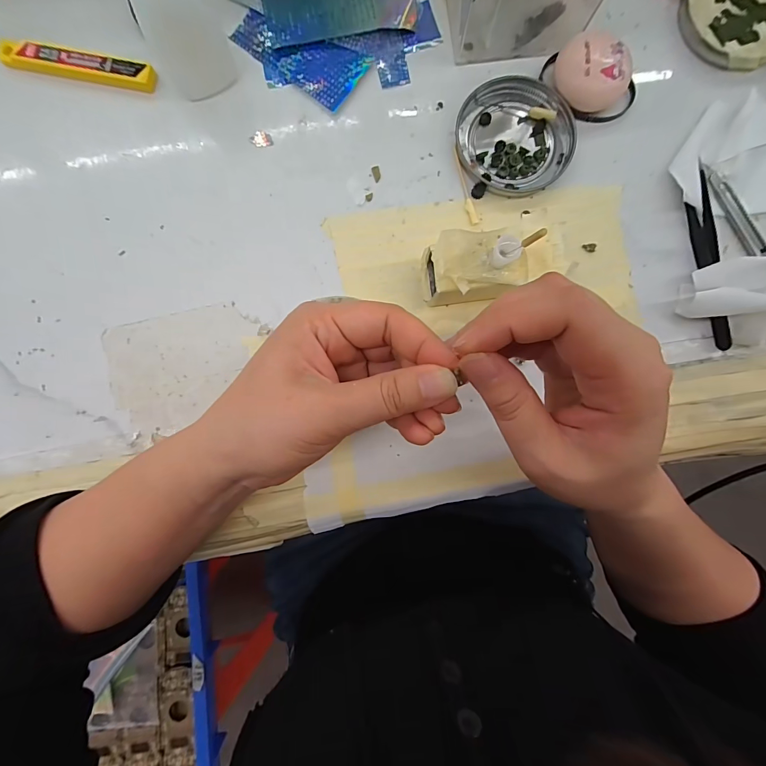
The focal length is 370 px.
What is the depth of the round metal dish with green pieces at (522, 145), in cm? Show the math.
Edge pixels: (515, 75), (515, 197)
Real size ≈ 8.3 cm
Size in pixels = 197 − 75 = 122 px
Distance = focal length × real size / size in pixels = 370 × 8.3 / 122 = 25.2 cm
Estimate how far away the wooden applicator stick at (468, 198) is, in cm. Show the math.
Edge pixels: (453, 150), (476, 225)
Real size ≈ 5.4 cm
Size in pixels = √((476 − 453)² + (225 − 150)²) = 78 px
Distance = focal length × real size / size in pixels = 370 × 5.4 / 78 = 25.6 cm
